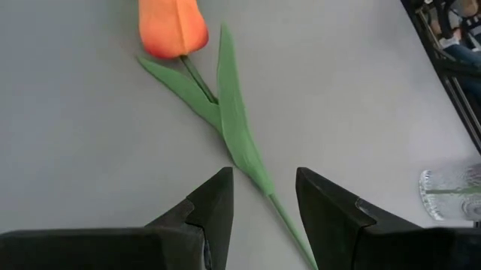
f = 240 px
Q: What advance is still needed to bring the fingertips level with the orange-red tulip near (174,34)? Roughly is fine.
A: The orange-red tulip near (174,34) is 4 centimetres ahead.
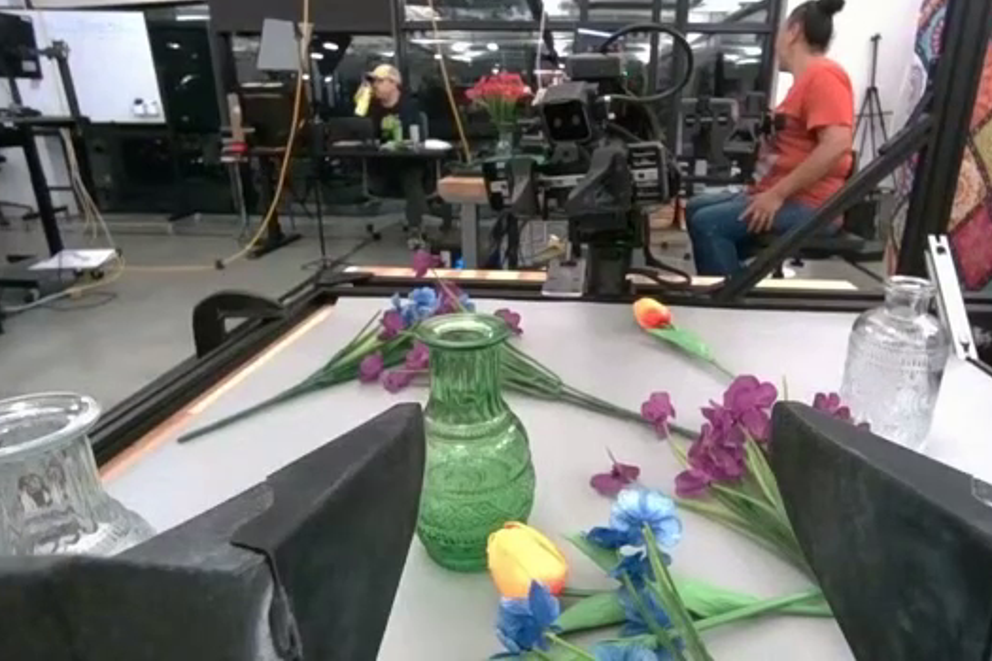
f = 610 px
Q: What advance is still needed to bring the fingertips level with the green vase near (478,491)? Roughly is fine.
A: The green vase near (478,491) is 16 centimetres ahead.
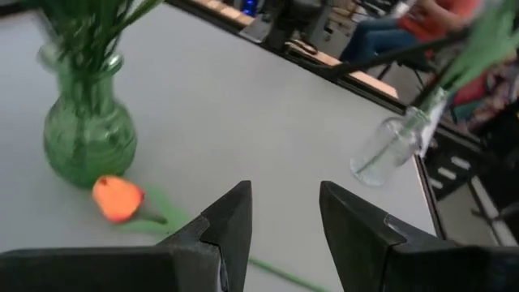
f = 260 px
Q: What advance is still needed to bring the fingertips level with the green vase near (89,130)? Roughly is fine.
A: The green vase near (89,130) is 10 centimetres ahead.
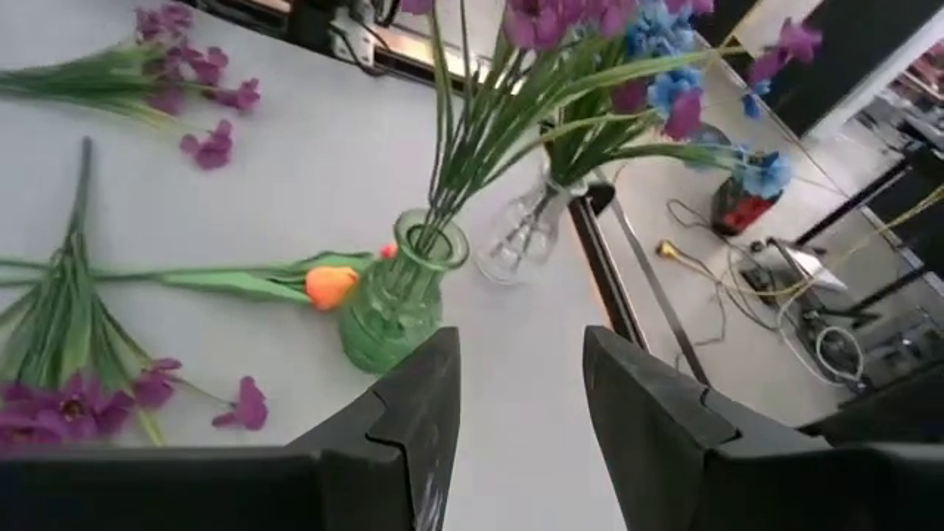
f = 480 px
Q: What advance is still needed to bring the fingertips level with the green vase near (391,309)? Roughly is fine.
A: The green vase near (391,309) is 20 centimetres ahead.
